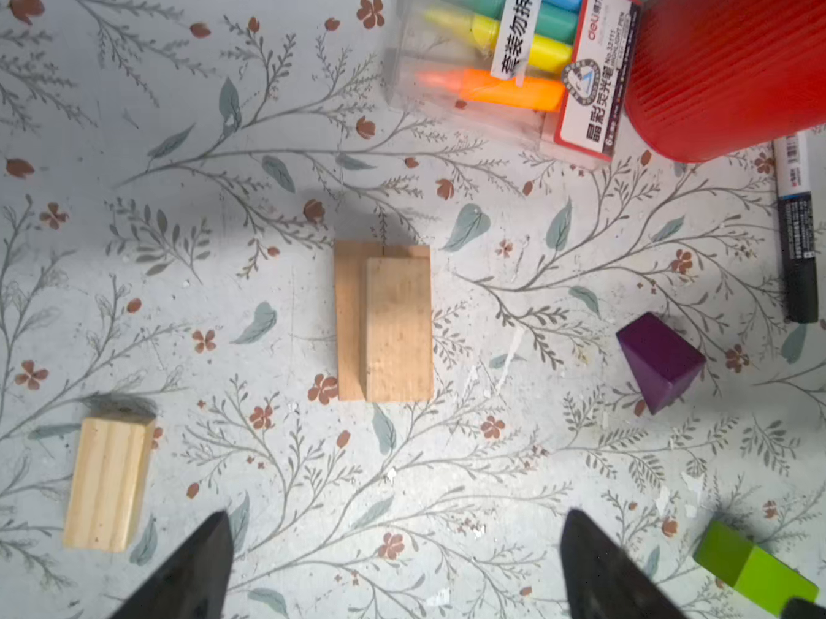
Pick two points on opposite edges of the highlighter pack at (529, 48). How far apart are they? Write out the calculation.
True size ≈ 13.9 cm
Edge pixels: (397, 16), (628, 72)
Size in pixels = √((628 − 397)² + (72 − 16)²) = 238 px
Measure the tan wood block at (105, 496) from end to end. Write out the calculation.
True size ≈ 6.2 cm
Edge pixels: (97, 549), (119, 417)
Size in pixels = √((119 − 97)² + (549 − 417)²) = 134 px
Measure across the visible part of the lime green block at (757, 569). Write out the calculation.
True size ≈ 2.8 cm
Edge pixels: (741, 593), (768, 554)
Size in pixels = √((768 − 741)² + (593 − 554)²) = 47 px
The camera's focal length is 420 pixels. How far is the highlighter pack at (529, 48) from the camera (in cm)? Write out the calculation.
Distance = focal length × true size ÷ size in pixels = 420 × 13.9 ÷ 238 = 24.5 cm
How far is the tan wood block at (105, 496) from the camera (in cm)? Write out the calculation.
Distance = focal length × true size ÷ size in pixels = 420 × 6.2 ÷ 134 = 19.4 cm
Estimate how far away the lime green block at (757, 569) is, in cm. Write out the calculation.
Distance = focal length × true size ÷ size in pixels = 420 × 2.8 ÷ 47 = 25.0 cm
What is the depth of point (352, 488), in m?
0.239
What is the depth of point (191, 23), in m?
0.218
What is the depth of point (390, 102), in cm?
23.8
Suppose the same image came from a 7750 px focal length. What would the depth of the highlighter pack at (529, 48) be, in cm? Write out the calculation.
Distance = focal length × true size ÷ size in pixels = 7750 × 13.9 ÷ 238 = 452.6 cm
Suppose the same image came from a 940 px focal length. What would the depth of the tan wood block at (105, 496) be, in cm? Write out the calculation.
Distance = focal length × true size ÷ size in pixels = 940 × 6.2 ÷ 134 = 43.5 cm
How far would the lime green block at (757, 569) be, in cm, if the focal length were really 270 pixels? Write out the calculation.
Distance = focal length × true size ÷ size in pixels = 270 × 2.8 ÷ 47 = 16.1 cm
